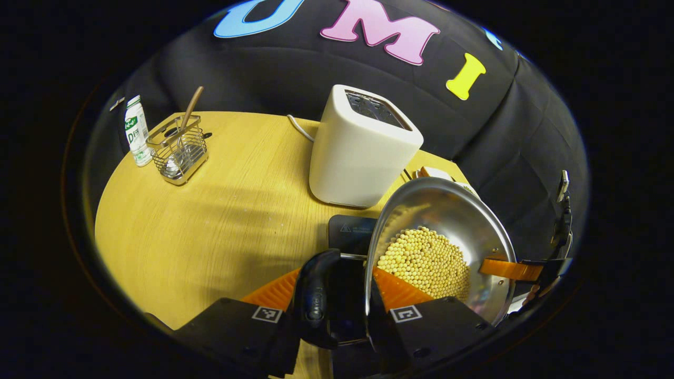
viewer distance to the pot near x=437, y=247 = 0.202 meters
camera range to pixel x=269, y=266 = 0.185 meters
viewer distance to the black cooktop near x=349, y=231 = 0.197 meters
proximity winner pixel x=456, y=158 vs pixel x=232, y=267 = pixel x=232, y=267
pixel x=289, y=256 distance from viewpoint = 0.203 meters
